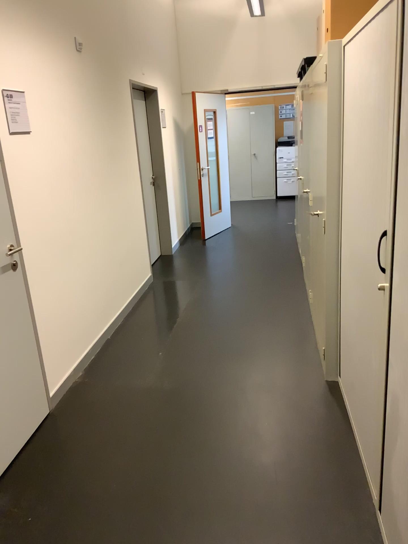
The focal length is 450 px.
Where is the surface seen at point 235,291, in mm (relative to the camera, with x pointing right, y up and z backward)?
(321, -246, -4426)

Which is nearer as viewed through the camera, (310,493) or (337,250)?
(310,493)

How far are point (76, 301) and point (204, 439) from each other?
4.31ft

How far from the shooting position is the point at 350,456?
2.13 meters

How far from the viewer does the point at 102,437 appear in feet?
7.82

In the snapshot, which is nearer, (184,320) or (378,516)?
(378,516)

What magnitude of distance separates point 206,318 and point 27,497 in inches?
81.2

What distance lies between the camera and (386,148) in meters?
1.46

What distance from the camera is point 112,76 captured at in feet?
12.9

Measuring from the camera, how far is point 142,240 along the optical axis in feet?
15.6

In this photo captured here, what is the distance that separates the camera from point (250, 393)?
269 cm

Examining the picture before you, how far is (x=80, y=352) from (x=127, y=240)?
134 centimetres

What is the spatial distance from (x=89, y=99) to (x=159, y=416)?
2.32m

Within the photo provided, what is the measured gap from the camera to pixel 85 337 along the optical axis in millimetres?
3223

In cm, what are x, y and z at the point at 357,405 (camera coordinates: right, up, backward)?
(66, -60, -194)

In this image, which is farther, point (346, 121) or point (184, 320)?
point (184, 320)

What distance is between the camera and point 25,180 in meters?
2.44

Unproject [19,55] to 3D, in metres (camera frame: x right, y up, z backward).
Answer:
(-0.98, 1.13, -2.41)

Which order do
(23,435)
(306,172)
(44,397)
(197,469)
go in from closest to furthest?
(197,469)
(23,435)
(44,397)
(306,172)

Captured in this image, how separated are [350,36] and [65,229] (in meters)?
1.96

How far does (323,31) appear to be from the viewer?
2529mm

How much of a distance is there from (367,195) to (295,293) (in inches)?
104

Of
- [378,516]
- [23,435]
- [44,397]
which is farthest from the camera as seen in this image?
[44,397]
